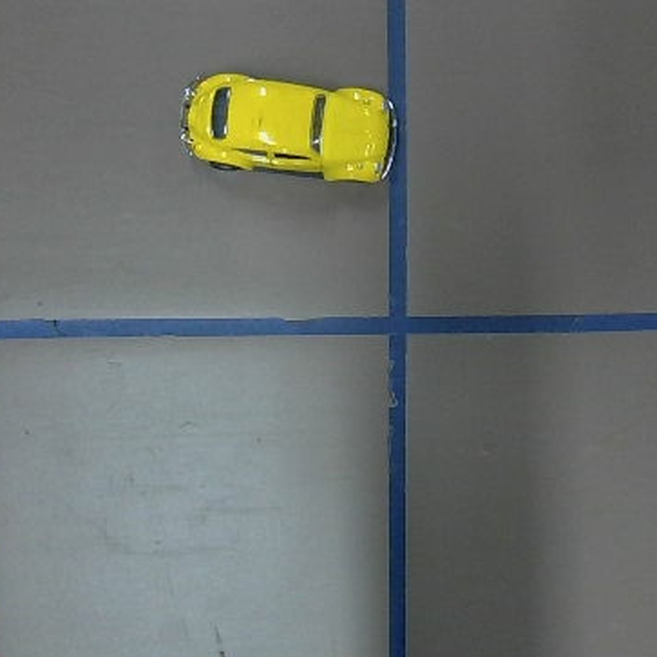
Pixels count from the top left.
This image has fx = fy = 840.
> open gripper how much for the car, in centimeters? No need to be exact. Tell me briefly.
The span of the car from edge to edge is 4 centimeters.
> From this vantage point, how far off is the car, in centimeters? No need to be exact. Tell me briefly.
In this image, the depth of the car is roughly 43 centimeters.
> The car, length end to end, in centimeters? No need to be exact. Tell me briefly.
Measured along its longest side, the car is about 11 centimeters.
